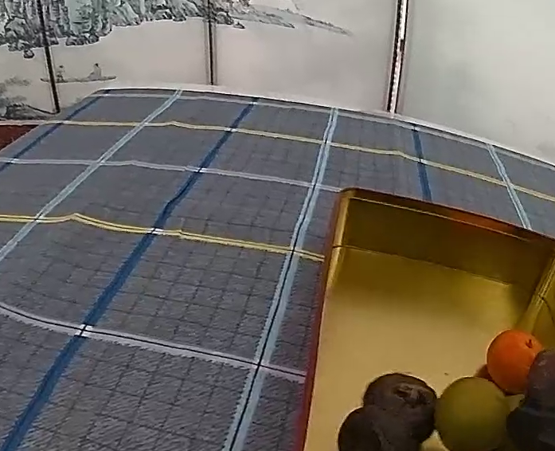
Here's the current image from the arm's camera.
Is the point at x=234, y=201 located more distant from the camera compared to the plaid-clothed desk at pixel x=44, y=332? Yes or no?

Yes.

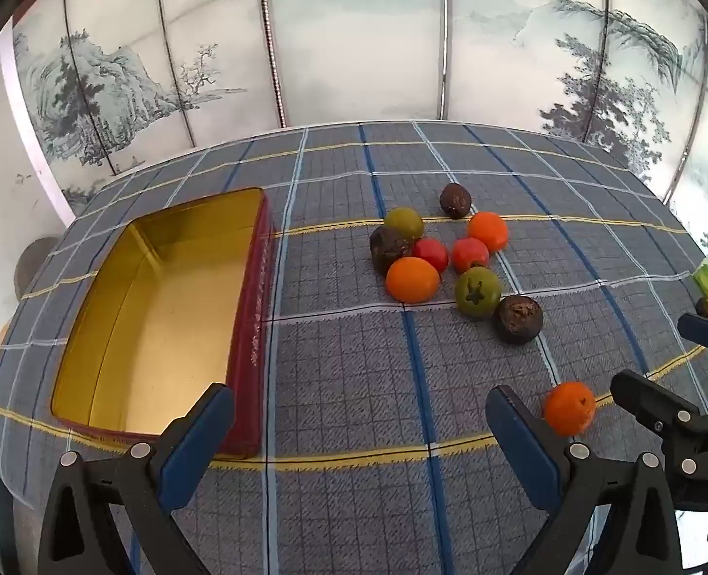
Is the point at x=339, y=512 located more distant from the camera compared to the point at x=182, y=80? Yes or no?

No.

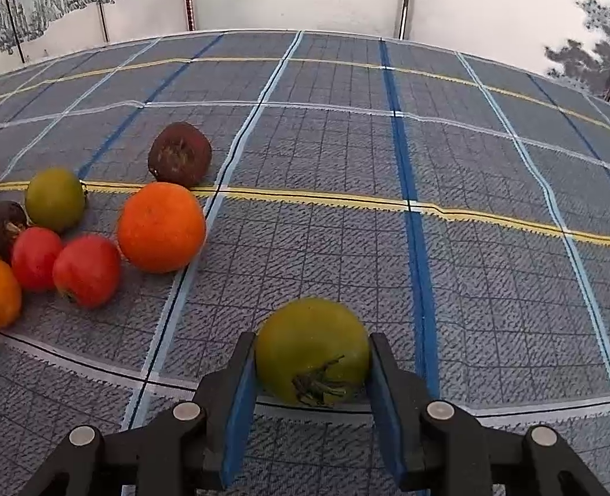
Is the point at x=394, y=428 located more distant from the camera compared to the green tomato at pixel x=312, y=349? Yes or no?

No.

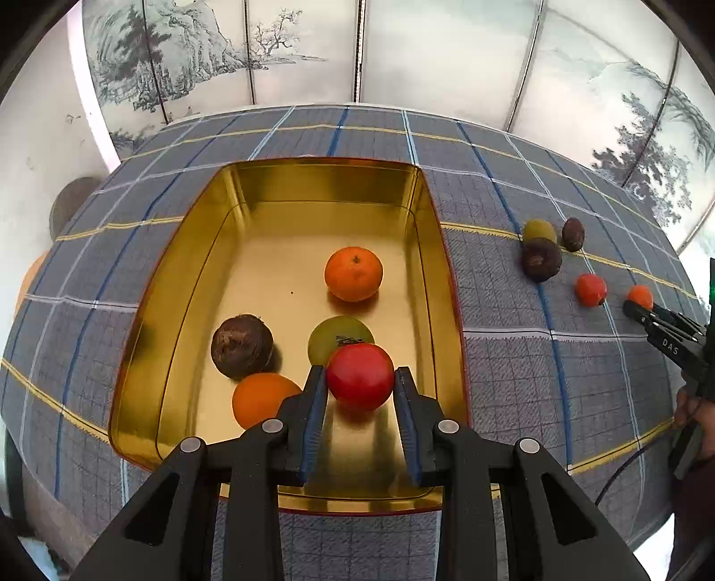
Is the red tomato at pixel x=360, y=376 located more distant from the camera compared to the dark brown fruit at pixel x=241, y=345? Yes or no?

No.

